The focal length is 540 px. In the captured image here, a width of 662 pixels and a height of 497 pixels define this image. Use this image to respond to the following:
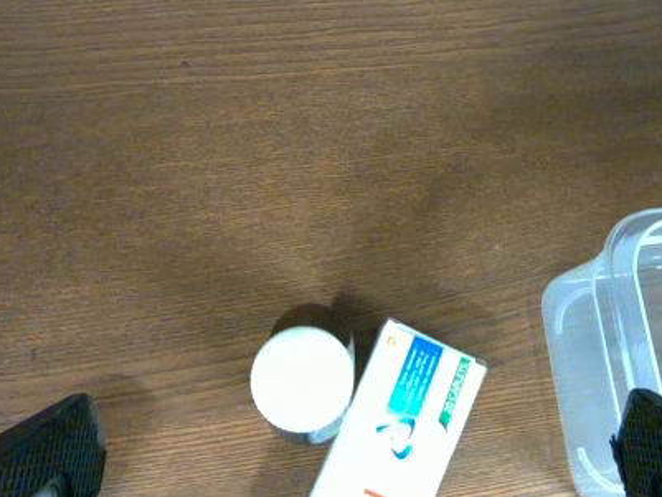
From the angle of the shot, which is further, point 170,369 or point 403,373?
point 170,369

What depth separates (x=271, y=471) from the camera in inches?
10.08

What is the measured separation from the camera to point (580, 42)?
303mm

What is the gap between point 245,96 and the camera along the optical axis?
297 millimetres

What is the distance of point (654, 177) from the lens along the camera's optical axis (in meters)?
0.284

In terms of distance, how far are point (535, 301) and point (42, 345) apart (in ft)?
0.809

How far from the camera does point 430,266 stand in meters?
0.276

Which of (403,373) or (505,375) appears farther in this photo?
(505,375)

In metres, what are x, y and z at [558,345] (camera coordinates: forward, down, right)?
(0.265, 0.049, 0.115)

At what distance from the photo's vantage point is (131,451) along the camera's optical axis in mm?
259

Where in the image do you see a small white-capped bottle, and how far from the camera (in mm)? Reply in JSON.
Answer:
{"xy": [302, 378], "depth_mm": 156}

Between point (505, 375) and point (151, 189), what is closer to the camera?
point (505, 375)

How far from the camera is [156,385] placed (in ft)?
0.869

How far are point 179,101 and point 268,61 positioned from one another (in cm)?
5.4

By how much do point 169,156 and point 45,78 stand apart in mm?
85

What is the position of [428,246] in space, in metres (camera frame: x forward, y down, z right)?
(0.278, -0.001, 0.051)

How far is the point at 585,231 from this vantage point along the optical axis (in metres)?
0.278

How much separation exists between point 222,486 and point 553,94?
26.9cm
